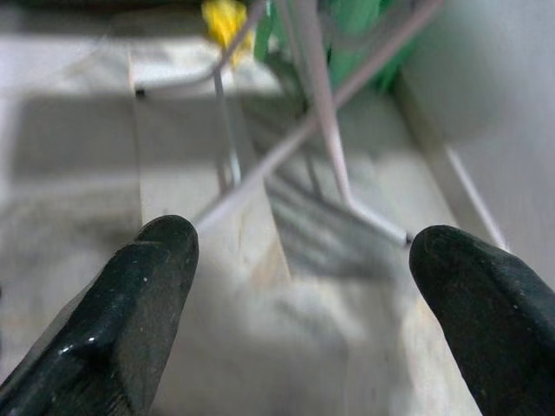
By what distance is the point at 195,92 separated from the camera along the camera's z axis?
921 millimetres

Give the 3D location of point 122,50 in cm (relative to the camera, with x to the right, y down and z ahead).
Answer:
(-43.8, -42.8, 94.5)

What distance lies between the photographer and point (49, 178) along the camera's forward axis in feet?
2.566

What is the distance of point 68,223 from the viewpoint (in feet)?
2.421

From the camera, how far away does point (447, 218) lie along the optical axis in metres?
0.910

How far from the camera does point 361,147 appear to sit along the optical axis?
96.5cm

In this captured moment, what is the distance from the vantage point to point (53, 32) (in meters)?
0.926

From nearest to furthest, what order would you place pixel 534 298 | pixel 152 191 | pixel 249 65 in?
1. pixel 534 298
2. pixel 152 191
3. pixel 249 65

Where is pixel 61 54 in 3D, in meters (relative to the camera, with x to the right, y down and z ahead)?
(-0.579, -0.400, 0.900)

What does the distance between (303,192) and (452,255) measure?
30.29 inches

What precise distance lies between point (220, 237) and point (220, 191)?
0.373ft

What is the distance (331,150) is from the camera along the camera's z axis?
568 mm

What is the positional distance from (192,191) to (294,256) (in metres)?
0.274

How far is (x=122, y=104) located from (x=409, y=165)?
776mm

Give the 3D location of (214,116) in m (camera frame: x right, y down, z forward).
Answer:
(-0.174, -0.233, 0.897)

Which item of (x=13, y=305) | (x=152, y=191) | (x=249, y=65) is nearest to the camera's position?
(x=13, y=305)

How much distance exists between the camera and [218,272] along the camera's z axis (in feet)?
2.389

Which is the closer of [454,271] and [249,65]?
[454,271]

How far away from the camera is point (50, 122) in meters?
0.829

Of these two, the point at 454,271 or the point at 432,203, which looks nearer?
the point at 454,271

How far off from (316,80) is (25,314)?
63.8 cm

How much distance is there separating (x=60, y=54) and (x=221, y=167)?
1.763ft
